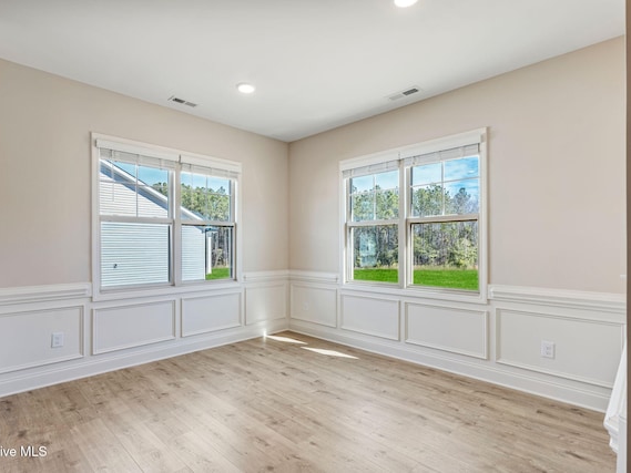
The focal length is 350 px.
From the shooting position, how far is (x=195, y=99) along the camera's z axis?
3723mm

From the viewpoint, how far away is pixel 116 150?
3.54 metres

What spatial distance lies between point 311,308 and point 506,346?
8.20 feet

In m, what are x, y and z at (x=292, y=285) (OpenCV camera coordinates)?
(-0.36, 0.74, 5.28)

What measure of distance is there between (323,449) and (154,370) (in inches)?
84.1

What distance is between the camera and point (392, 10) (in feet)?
7.68

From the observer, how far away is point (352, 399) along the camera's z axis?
2930mm

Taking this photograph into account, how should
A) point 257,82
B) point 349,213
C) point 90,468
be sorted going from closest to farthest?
point 90,468 < point 257,82 < point 349,213

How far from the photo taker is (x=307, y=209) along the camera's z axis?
505 cm

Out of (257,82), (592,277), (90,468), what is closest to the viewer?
(90,468)

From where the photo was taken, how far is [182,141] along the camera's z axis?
161 inches

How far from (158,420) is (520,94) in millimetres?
4029

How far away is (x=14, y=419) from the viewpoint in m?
2.45

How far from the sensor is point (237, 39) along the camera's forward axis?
264cm

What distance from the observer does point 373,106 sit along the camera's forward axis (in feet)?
13.1

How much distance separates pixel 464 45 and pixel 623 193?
1.65m

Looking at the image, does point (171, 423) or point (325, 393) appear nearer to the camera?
point (171, 423)

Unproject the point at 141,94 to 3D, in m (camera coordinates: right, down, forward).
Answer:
(-1.85, -1.50, 3.59)

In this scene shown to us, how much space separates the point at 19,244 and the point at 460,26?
13.0 ft

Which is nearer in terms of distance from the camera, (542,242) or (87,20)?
(87,20)

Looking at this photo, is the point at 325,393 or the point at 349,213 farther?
the point at 349,213

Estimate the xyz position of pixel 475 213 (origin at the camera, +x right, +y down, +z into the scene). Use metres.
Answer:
(1.57, -0.23, 3.51)

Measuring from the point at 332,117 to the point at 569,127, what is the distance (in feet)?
7.90
